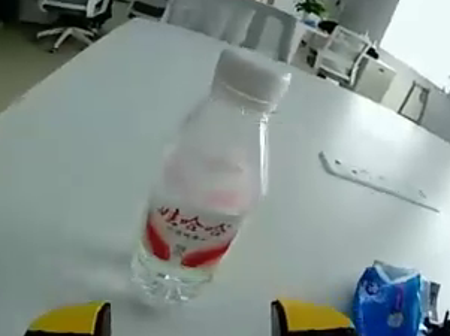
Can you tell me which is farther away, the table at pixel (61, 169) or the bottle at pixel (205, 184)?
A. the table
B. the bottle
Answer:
A
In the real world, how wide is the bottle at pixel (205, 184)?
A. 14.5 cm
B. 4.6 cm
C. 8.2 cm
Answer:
B
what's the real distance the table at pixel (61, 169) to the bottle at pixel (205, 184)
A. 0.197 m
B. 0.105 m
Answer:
A
